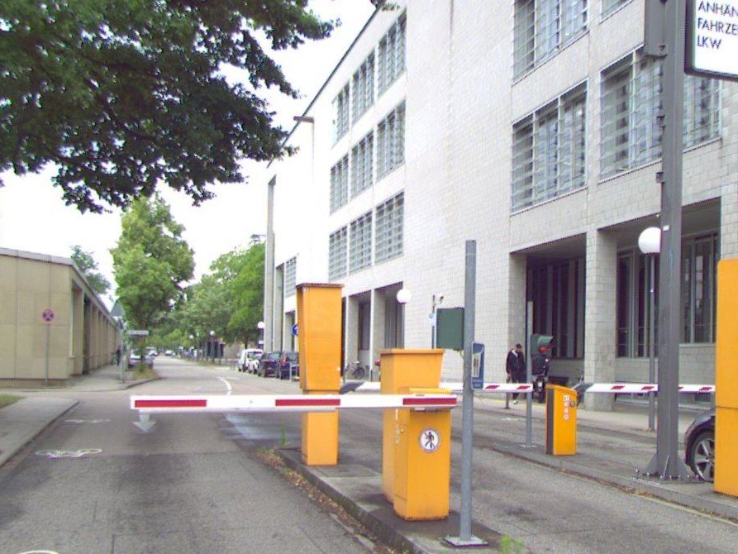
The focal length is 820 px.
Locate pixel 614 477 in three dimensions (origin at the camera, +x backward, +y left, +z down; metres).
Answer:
(-9.14, -2.77, 2.18)

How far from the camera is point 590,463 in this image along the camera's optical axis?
387 inches

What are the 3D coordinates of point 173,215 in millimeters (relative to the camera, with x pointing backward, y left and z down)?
(-49972, 11772, -3513)

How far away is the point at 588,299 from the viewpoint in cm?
2228

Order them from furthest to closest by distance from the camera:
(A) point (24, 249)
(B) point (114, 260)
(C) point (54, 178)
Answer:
(B) point (114, 260) > (A) point (24, 249) > (C) point (54, 178)

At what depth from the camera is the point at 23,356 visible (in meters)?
32.5

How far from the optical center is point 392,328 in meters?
48.5

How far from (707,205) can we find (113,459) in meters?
14.3

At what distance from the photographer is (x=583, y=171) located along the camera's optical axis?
23.8 m

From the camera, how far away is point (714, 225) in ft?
70.6

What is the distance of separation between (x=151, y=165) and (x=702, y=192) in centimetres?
1319

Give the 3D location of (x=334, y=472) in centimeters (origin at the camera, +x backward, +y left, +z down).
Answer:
(-885, 38, 206)

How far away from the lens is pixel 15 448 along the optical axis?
11.6 metres

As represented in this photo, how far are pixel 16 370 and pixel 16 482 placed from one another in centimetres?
2547

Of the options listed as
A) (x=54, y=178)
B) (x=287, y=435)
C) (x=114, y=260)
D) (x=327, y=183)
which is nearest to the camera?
(x=287, y=435)

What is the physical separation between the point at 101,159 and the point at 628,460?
1574 cm

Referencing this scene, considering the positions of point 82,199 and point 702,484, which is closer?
point 702,484

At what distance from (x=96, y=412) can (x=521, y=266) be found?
47.6ft

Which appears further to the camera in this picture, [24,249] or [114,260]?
[114,260]

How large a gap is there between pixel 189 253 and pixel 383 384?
43281 millimetres

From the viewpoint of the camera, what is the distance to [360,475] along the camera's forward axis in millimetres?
8622

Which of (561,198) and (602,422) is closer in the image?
(602,422)

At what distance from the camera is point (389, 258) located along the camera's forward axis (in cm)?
4022
